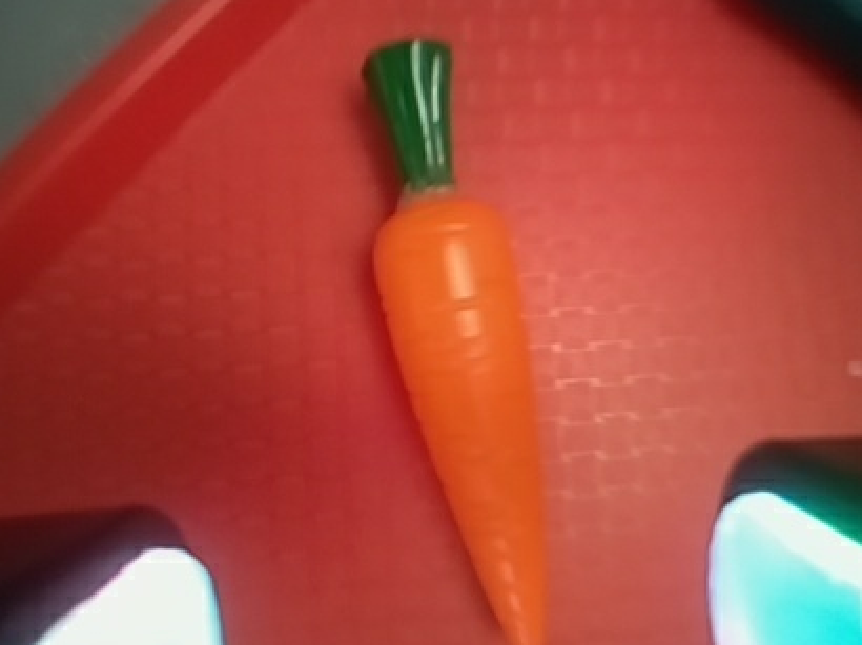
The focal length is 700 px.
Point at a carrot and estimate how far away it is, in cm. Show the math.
Position in the image: (467, 400)
Endpoints: (395, 363), (527, 336)
Size in pixels = sqrt((527 - 395)^2 + (363 - 336)^2) = 135 px
Real size ≈ 2.6 cm
Distance = focal length * real size / size in pixels = 700 * 2.6 / 135 = 13.5 cm
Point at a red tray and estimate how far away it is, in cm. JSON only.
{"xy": [85, 106], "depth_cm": 13.0}
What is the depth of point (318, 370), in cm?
14.7
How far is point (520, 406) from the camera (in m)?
0.135
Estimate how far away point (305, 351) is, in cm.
14.7
